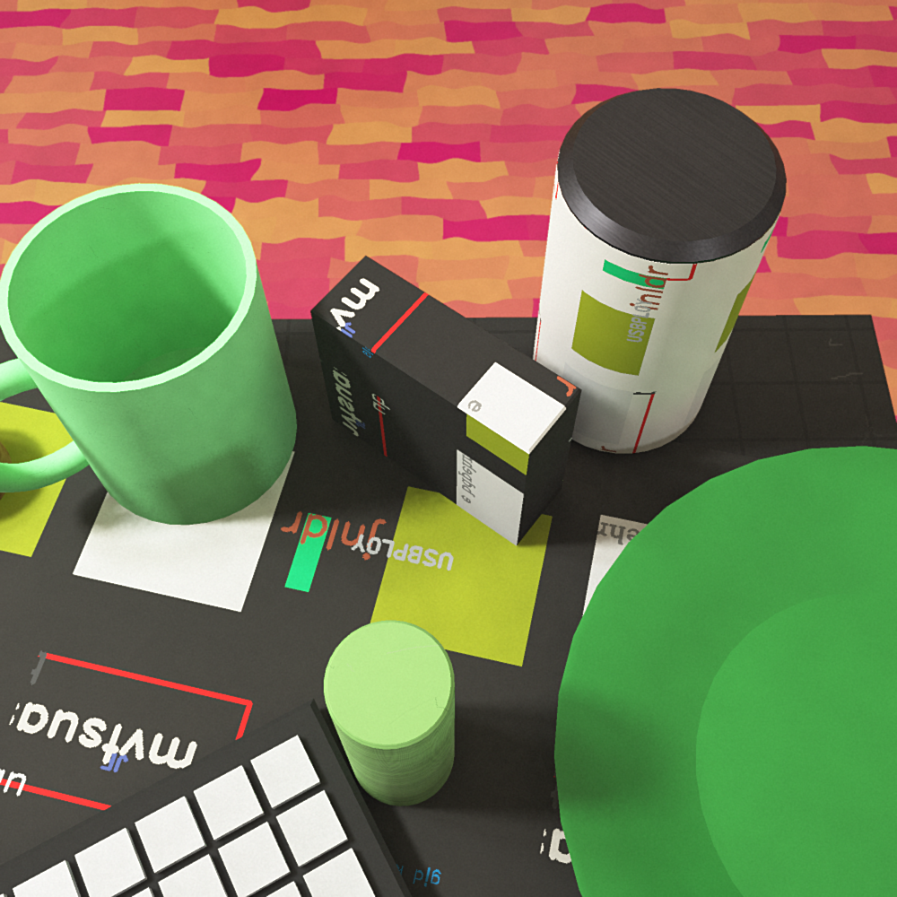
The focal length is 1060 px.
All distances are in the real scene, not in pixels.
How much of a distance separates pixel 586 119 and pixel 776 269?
1027 mm

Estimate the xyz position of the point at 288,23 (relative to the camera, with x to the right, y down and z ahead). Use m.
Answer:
(-0.222, -0.590, 1.470)

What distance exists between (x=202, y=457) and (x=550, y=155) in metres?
1.099

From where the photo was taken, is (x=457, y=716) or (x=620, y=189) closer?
(x=620, y=189)

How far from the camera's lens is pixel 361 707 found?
0.877 feet

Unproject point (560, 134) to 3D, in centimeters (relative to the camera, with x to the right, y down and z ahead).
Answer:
(14.5, -40.6, 137.1)

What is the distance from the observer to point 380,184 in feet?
4.374

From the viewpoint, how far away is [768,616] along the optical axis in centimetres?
36.2

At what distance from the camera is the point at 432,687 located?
0.270 metres

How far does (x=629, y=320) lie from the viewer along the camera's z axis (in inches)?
12.54

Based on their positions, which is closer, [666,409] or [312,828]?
[312,828]

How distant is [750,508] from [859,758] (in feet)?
0.287

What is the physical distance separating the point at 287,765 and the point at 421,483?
113 millimetres

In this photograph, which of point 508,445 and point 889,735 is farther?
point 889,735

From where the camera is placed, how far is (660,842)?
0.322 meters

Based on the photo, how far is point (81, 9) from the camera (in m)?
1.486

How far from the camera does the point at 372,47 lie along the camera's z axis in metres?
1.448
